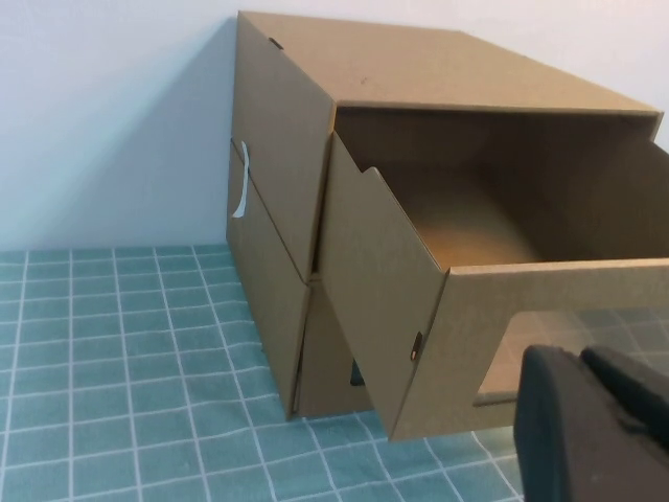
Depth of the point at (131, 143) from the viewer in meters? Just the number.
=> 0.698
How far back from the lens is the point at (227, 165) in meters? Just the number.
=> 0.746
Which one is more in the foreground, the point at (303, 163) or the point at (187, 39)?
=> point at (303, 163)
